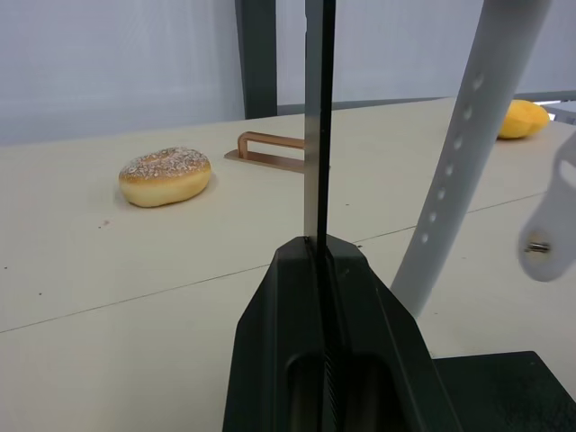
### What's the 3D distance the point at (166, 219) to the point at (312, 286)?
About 271 mm.

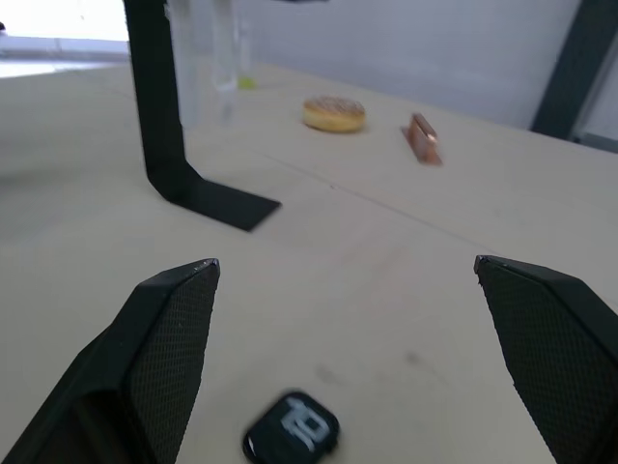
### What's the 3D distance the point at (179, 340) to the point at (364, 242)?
About 254 mm.

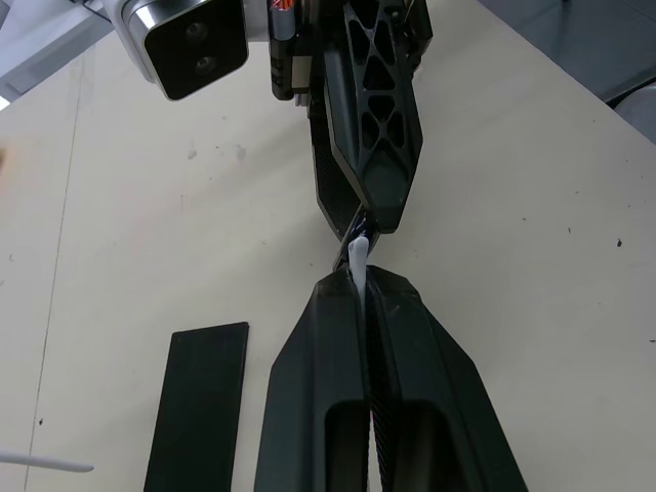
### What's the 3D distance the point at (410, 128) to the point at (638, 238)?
About 124 mm.

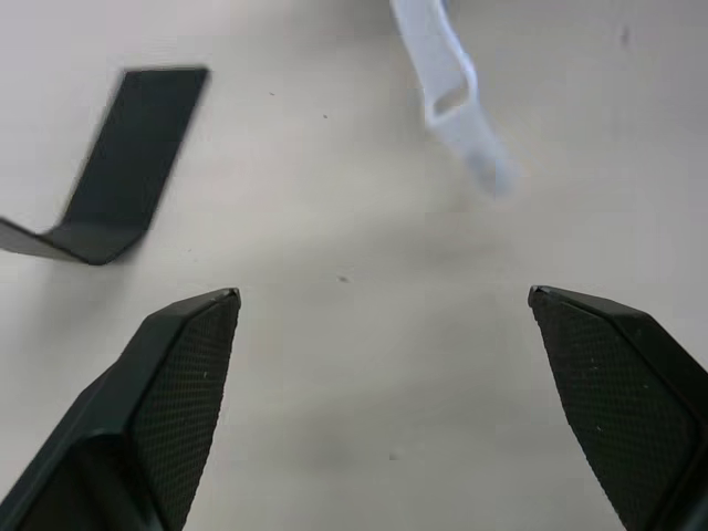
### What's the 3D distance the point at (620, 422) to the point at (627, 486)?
About 10 mm.

